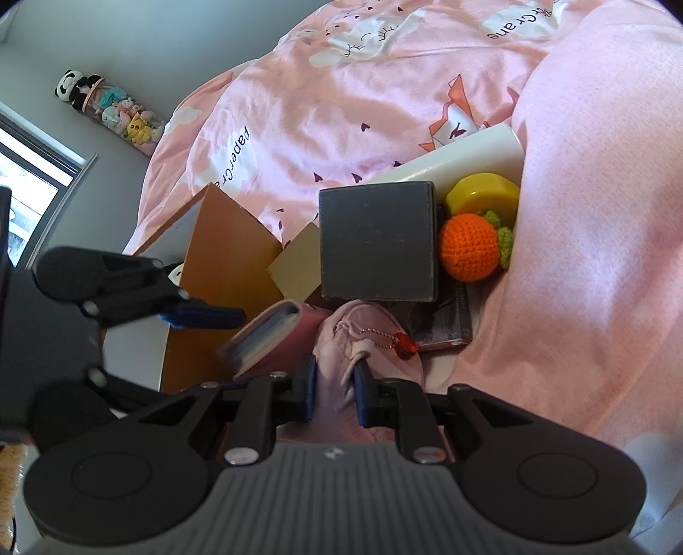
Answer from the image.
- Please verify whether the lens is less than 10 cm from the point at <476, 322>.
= No.
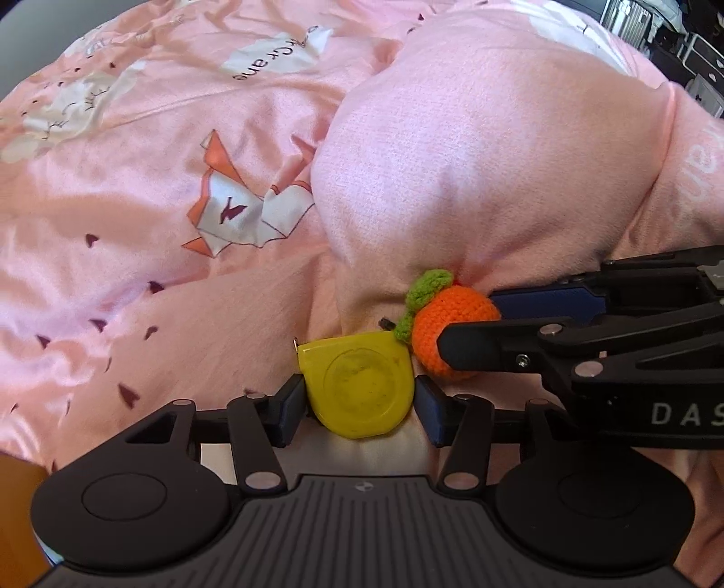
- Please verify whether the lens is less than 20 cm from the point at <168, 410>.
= Yes.
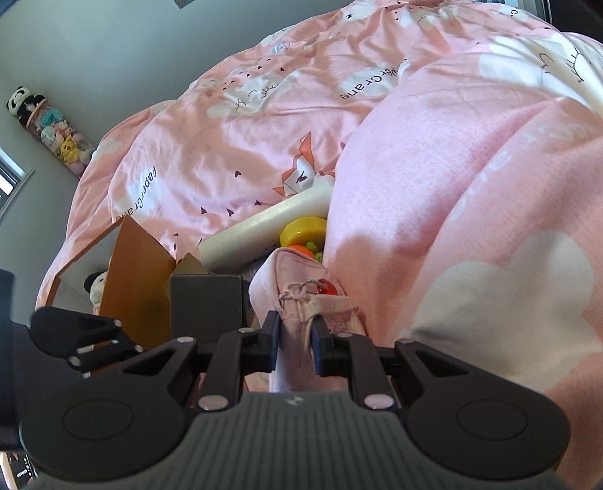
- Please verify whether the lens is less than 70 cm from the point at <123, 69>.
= No.
